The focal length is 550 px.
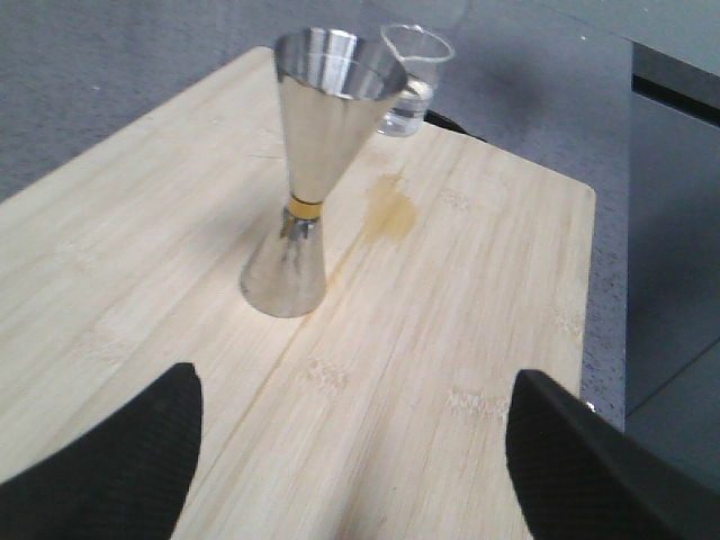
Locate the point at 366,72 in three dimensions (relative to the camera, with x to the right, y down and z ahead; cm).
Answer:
(0.2, -6.6, 21.0)

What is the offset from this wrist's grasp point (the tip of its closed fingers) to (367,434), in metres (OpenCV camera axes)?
(0.003, 0.041, 0.105)

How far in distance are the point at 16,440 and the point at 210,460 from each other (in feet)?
0.20

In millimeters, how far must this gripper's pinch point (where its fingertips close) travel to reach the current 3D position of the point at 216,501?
100

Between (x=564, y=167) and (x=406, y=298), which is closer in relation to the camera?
(x=406, y=298)

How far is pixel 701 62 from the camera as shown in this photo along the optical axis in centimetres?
74.3

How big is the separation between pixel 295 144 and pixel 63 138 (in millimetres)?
195

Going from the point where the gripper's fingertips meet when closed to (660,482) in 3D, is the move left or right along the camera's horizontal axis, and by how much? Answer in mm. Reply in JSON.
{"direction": "right", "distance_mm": 41}

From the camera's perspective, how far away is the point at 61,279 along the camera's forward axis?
0.764ft

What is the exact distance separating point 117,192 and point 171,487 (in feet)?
0.70

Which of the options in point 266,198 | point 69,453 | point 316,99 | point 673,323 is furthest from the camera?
point 673,323

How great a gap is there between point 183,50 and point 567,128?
1.110 ft

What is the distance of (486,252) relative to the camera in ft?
1.07

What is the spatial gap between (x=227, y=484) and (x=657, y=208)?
86.8 cm

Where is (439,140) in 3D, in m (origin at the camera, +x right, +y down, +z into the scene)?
(0.057, -0.078, 0.402)

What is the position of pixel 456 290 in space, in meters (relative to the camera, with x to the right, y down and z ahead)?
(0.051, 0.023, 0.296)

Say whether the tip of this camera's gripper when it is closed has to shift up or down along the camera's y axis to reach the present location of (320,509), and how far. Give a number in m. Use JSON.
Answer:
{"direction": "down", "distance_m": 0.058}

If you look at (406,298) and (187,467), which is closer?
(187,467)

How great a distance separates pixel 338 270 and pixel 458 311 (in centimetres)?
6.5

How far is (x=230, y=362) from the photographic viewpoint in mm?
228

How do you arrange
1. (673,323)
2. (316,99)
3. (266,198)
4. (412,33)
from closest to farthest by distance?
(316,99)
(266,198)
(412,33)
(673,323)

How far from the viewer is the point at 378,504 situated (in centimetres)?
20.1

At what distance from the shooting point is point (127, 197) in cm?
27.8

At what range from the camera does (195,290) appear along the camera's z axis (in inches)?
9.83

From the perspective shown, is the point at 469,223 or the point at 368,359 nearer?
the point at 368,359

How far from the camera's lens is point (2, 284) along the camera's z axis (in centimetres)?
22.2

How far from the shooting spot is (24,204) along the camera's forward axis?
0.836 ft
